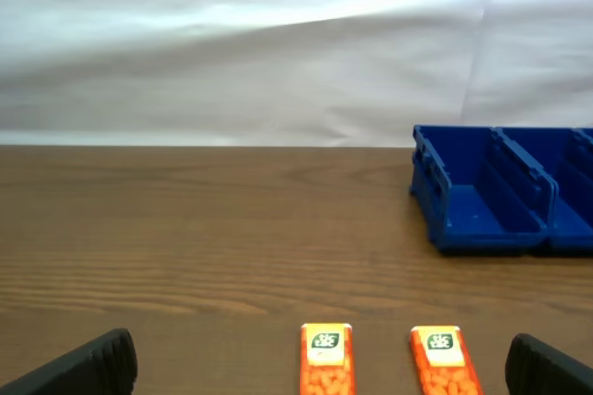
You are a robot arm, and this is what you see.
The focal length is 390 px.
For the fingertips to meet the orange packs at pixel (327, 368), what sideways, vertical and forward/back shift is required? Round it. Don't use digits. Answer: right zero centimetres; down fourteen centimetres; forward twelve centimetres
